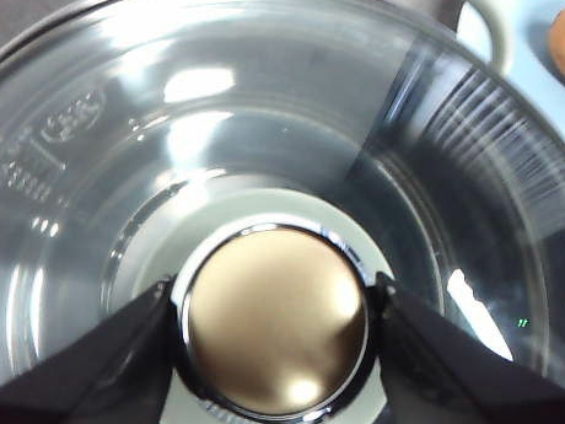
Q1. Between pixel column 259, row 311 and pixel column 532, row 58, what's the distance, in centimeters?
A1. around 31.8 cm

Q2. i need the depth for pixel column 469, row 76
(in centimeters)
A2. around 18.2 cm

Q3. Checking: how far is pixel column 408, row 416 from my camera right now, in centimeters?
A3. around 10.3 cm

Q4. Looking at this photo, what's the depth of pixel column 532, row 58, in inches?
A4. around 14.0 in

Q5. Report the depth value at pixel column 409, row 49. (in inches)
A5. around 7.2 in

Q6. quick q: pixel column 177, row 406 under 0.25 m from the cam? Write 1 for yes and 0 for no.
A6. 1

